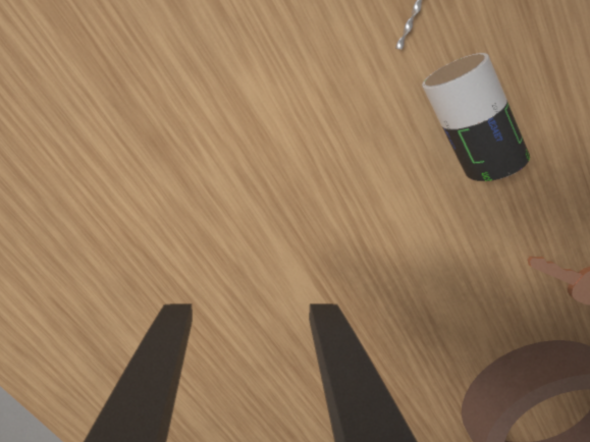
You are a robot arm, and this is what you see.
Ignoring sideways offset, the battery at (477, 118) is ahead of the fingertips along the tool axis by 64 mm.
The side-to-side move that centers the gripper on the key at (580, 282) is 182 mm to the right.
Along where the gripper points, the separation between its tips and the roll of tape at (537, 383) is 69 mm.
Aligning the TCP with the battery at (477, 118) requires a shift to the right.
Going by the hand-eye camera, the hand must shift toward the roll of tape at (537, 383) down.
